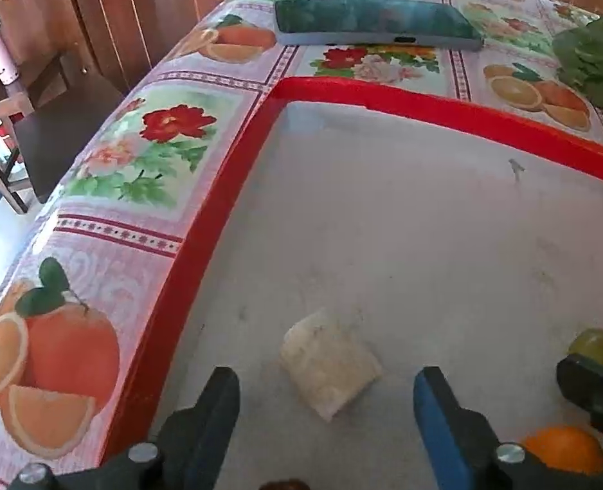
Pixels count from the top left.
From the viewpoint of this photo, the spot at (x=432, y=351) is 133mm away.
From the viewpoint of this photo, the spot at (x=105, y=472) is 66mm away.
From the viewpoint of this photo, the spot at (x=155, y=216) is 168mm away.
